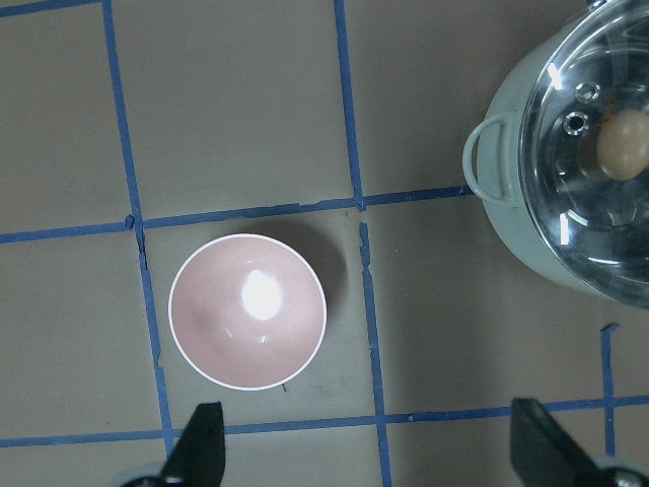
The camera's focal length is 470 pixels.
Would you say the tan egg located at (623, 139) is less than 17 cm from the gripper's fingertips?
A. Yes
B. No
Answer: B.
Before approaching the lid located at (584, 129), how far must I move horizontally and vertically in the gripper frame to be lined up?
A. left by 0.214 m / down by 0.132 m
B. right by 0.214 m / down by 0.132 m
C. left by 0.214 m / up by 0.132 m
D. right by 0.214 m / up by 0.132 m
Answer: D.
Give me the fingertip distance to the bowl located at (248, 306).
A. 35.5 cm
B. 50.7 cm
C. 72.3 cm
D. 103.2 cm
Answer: A.
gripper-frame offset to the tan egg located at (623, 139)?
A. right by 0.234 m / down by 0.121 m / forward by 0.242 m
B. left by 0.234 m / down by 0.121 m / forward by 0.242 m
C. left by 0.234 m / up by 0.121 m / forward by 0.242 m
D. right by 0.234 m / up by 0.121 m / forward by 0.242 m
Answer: D.
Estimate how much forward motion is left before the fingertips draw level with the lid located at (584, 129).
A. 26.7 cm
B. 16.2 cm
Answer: A.
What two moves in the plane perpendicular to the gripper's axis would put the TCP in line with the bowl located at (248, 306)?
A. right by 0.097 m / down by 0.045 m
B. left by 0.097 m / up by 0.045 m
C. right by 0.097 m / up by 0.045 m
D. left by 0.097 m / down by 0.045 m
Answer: D.
